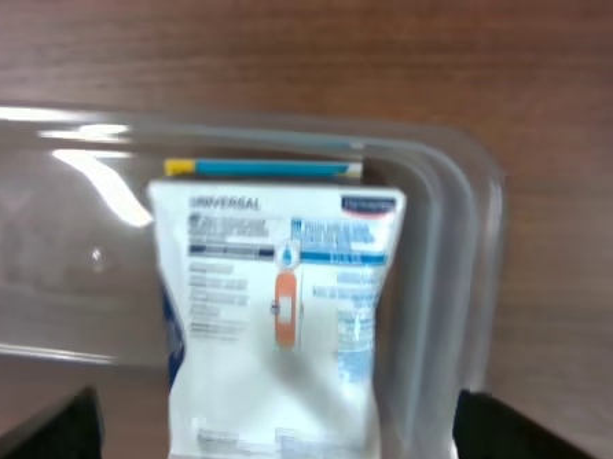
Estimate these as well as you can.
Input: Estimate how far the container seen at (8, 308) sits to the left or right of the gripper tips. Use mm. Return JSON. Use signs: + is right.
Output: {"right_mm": -153}
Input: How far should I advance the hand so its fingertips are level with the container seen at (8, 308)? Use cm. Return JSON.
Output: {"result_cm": 13.1}
